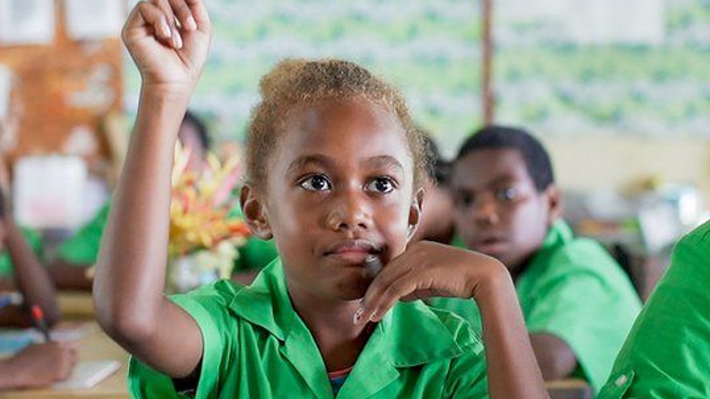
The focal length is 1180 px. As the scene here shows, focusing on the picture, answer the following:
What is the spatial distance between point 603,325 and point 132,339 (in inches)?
51.2

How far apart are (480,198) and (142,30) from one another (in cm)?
150

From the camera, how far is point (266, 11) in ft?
17.9

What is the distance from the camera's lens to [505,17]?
18.2 feet

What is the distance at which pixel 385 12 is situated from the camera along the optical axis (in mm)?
5524

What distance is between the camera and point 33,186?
531cm

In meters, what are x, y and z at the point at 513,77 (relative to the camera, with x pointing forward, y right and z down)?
(5.57, 0.74, -0.58)

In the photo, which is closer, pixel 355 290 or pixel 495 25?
pixel 355 290

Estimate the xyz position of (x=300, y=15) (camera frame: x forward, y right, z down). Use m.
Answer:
(5.49, -0.25, -0.86)

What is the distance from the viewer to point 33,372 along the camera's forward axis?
2205mm

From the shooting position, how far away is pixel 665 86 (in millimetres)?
5635

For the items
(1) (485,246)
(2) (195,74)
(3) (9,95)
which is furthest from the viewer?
(3) (9,95)

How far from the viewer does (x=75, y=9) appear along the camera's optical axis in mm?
5380

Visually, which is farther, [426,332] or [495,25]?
[495,25]

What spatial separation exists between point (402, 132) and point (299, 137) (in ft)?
0.44

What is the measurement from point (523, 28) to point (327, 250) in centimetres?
439

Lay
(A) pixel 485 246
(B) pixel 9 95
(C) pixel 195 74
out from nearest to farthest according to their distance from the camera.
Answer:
(C) pixel 195 74, (A) pixel 485 246, (B) pixel 9 95

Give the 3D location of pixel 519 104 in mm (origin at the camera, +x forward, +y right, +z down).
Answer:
(5580, 776, -447)

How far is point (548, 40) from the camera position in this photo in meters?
5.57

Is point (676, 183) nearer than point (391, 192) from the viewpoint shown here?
No

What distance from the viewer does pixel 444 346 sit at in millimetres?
1392

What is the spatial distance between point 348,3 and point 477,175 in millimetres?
3035

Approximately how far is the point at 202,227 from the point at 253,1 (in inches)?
114
